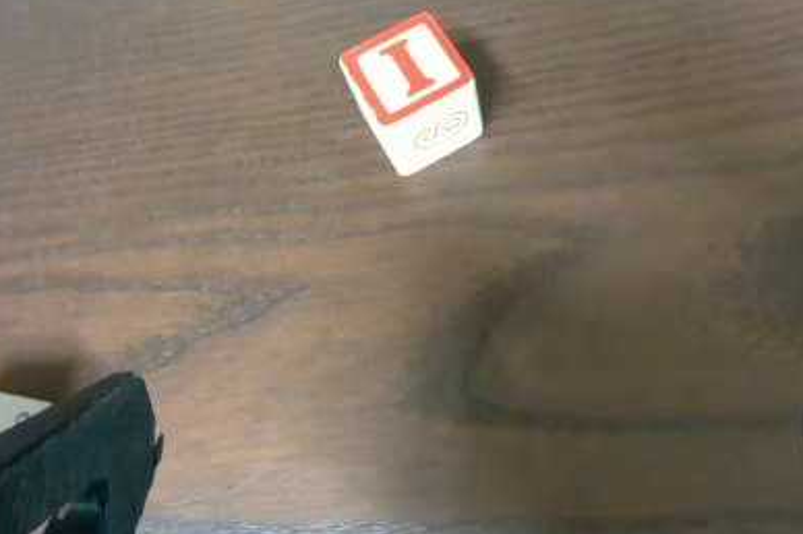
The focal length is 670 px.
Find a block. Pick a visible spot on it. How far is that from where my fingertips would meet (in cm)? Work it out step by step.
Where the fingertips would meet: pixel (468, 423), depth ≈ 9.5 cm
Block: pixel (404, 69), depth ≈ 18.9 cm
Forward = object depth - fingertip depth = 18.9 - 9.5 = 9.4 cm
Right of the fingertips ≈ -1.8 cm
Down from the fingertips ≈ -6.5 cm
Distance = √(forward² + right² + down²) = √(9.4² + (-1.8)² + (-6.5)²) = 11.6 cm
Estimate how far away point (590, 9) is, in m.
0.23
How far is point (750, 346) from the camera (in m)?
0.17
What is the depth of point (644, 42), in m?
0.22
